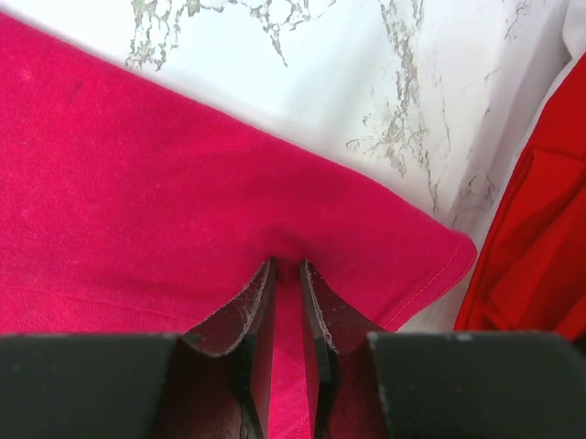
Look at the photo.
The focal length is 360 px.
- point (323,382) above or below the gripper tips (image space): below
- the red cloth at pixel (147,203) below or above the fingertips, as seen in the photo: above
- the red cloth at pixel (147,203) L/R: left
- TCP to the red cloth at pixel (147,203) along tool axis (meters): 0.01
